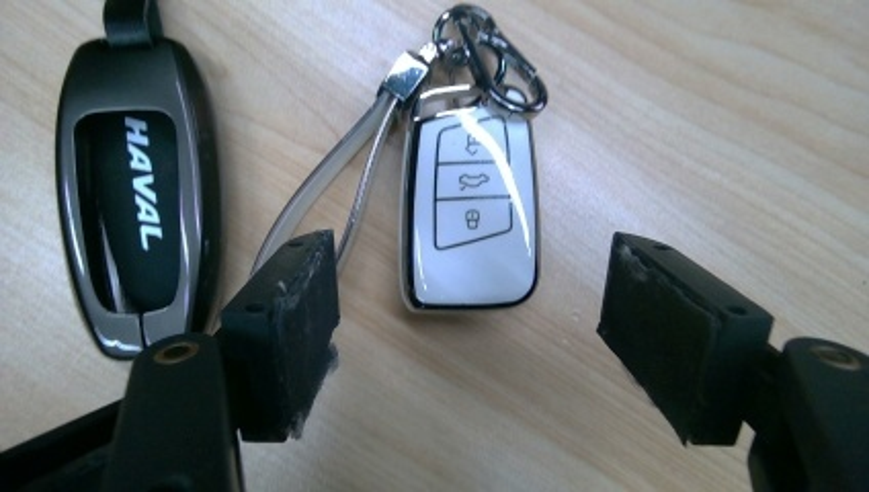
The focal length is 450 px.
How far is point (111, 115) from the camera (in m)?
0.116
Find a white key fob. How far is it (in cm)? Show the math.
Location: (468, 208)
Edges: (469, 107), (469, 308)
Span in pixels = 308 − 107 = 201 px
True span ≈ 5.7 cm
Depth = focal length × true span ÷ span in pixels = 450 × 5.7 ÷ 201 = 12.8 cm
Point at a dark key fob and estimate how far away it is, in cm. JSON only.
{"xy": [136, 158], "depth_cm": 11.8}
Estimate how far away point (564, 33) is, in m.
0.152
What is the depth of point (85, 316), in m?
0.115
